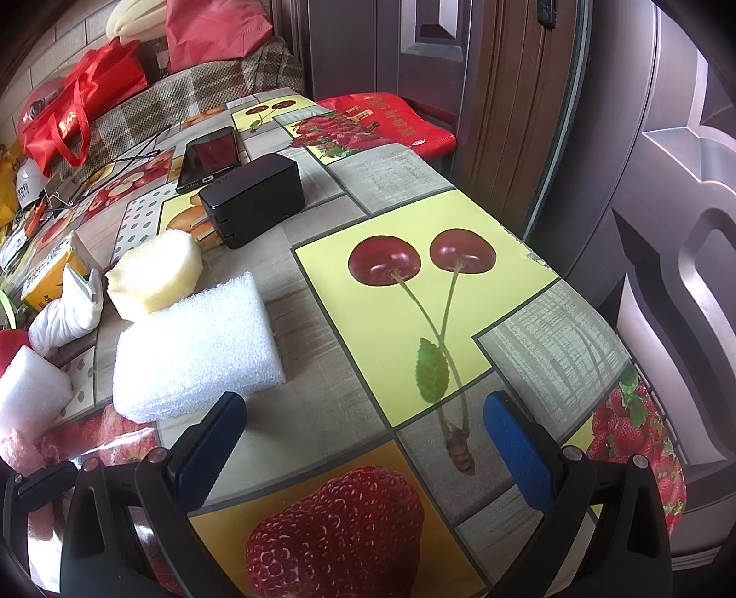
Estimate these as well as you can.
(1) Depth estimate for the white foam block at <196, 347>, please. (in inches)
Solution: It's about 4.2 inches away.
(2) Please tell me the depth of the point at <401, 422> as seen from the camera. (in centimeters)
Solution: The point at <401, 422> sits about 10.8 centimeters away.
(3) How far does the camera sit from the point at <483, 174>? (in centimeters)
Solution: I'd estimate 30.1 centimeters.
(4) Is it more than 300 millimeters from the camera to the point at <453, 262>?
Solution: no
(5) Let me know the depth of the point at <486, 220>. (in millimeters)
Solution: Roughly 171 millimeters from the viewpoint.
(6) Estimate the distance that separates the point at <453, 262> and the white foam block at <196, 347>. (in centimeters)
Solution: Roughly 13.8 centimeters.
